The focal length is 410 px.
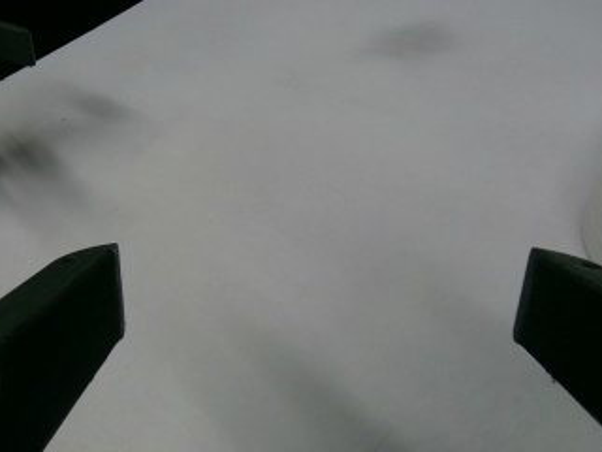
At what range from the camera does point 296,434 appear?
0.157m

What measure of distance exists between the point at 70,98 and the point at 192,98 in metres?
0.154

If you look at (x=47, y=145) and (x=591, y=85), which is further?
(x=47, y=145)

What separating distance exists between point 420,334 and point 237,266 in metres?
0.096

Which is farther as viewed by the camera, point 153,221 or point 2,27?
point 2,27

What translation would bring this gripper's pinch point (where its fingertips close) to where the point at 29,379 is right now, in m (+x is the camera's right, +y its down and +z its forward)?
(-0.041, 0.016, -0.057)

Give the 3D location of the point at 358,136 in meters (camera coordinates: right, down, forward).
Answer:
(0.036, -0.057, 0.262)

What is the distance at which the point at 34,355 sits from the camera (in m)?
0.057

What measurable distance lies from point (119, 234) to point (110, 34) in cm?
36.3

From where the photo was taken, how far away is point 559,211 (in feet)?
0.641

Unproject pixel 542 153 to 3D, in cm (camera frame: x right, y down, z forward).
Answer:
(12.6, -3.8, 22.0)

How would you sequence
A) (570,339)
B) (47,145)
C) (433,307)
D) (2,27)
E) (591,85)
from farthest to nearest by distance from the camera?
(47,145)
(2,27)
(591,85)
(433,307)
(570,339)

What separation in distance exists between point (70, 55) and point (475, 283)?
1.706 ft

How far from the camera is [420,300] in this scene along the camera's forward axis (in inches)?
7.15

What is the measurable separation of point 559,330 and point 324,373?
0.341 ft

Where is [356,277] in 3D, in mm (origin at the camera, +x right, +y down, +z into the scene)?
(26, 24, 196)

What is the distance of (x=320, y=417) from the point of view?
0.159 m

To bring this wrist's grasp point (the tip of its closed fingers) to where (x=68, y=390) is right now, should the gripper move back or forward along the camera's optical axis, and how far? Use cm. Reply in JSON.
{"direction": "back", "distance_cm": 4.9}

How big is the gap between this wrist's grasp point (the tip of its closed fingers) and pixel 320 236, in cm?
10.4

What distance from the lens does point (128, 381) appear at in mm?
186

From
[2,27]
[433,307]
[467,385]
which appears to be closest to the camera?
[467,385]

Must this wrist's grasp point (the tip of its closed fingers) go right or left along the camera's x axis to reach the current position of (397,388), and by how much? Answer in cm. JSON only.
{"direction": "right", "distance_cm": 3.5}

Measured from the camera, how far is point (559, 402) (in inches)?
5.77

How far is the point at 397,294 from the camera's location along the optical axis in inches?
7.31

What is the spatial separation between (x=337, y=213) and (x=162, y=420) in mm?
131

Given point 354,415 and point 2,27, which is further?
point 2,27

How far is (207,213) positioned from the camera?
247mm
